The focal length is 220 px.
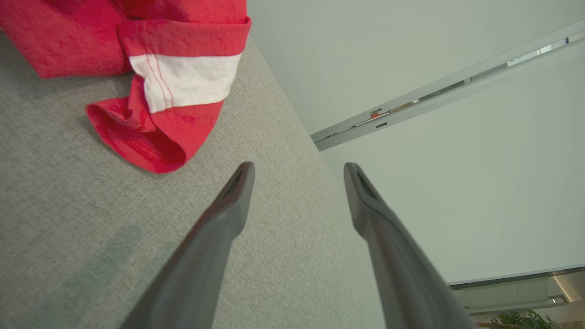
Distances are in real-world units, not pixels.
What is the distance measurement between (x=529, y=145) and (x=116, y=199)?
100.6cm

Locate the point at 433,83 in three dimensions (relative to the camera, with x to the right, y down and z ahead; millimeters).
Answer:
(399, -210, 621)

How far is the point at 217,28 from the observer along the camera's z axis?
0.15m

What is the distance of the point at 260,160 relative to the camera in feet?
0.87

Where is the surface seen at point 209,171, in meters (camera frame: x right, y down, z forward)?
(-0.073, 0.012, 0.198)

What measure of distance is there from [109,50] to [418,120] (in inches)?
29.65

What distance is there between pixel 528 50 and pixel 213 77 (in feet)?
2.59

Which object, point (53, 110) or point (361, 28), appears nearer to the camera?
point (53, 110)

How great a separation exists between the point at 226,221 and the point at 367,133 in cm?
72.1

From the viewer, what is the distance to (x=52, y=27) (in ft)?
0.33

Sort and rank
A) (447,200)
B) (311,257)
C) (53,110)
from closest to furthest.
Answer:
(53,110), (311,257), (447,200)

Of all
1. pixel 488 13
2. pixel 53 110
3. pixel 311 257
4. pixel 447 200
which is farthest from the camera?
pixel 447 200

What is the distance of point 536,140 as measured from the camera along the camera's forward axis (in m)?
0.65

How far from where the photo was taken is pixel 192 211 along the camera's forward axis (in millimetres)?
173

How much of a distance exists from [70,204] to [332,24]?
647 millimetres

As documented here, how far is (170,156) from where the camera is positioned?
0.16 meters

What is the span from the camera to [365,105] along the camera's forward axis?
688 mm

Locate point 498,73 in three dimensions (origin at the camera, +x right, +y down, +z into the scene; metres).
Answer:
(0.560, -0.229, 0.579)

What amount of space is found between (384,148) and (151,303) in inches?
30.99

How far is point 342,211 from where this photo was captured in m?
0.45

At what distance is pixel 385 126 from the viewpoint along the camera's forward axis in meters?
0.72

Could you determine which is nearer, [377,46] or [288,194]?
[288,194]

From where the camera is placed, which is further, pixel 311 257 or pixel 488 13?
pixel 488 13
